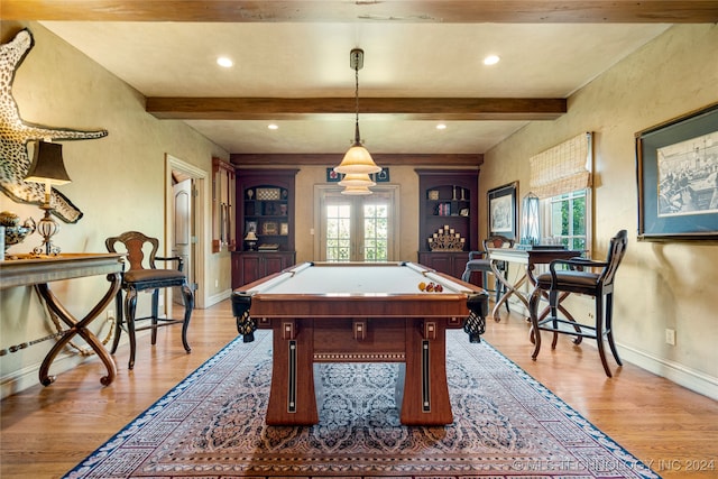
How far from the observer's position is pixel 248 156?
257 inches

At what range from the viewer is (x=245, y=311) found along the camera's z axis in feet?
5.88

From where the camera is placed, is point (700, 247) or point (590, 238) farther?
point (590, 238)

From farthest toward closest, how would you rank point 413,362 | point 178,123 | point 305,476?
point 178,123 > point 413,362 > point 305,476

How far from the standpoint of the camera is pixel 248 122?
15.5 ft

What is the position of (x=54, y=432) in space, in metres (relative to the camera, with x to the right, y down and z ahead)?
(-1.66, 1.05, 1.89)

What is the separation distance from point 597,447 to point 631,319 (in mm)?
1732

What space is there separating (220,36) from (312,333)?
235cm

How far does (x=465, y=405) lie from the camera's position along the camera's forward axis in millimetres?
2207

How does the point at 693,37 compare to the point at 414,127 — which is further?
the point at 414,127

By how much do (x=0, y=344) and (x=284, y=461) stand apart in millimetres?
2152

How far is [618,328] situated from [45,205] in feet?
15.3

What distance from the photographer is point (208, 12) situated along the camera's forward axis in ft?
7.04

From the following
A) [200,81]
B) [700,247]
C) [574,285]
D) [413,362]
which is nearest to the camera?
[413,362]

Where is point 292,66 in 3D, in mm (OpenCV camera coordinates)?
(-607, -1572, 3156)

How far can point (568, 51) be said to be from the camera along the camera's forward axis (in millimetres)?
2883

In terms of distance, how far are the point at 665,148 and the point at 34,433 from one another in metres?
4.50

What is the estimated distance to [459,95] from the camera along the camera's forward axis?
3811mm

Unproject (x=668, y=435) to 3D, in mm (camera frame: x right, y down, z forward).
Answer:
(1648, 1047, 1850)

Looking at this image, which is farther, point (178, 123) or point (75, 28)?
point (178, 123)

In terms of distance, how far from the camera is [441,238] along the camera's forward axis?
22.4 feet

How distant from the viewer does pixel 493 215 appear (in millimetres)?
6027

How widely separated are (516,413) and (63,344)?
122 inches
